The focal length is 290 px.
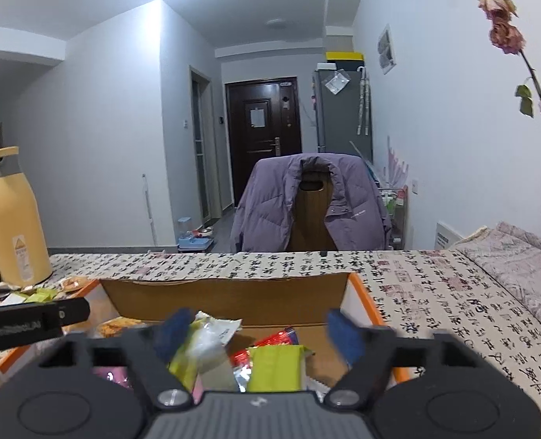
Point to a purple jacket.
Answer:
[351,190]

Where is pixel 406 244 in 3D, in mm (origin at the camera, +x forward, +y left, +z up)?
(1848, -936, -156)

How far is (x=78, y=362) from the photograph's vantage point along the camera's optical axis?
6.2 centimetres

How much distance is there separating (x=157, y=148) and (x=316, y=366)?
8.882 ft

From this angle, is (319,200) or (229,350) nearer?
(229,350)

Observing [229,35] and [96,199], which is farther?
[229,35]

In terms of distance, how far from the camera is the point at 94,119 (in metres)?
2.548

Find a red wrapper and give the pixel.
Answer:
(278, 339)

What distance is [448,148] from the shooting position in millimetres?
1171

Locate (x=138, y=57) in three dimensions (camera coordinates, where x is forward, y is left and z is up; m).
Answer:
(2.374, 1.292, 1.655)

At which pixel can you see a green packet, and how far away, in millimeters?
[276, 366], 183 millimeters

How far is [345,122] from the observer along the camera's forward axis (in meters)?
2.800

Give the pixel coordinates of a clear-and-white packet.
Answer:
(212, 337)

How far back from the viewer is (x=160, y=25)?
2.296 m

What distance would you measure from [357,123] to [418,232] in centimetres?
156.0

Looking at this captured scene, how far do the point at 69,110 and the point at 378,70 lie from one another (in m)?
3.200

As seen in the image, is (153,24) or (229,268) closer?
(229,268)

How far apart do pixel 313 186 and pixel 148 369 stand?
3.621 feet

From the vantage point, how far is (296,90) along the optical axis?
4380 mm

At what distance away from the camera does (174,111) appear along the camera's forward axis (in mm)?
2782

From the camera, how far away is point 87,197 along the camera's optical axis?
9.037 feet
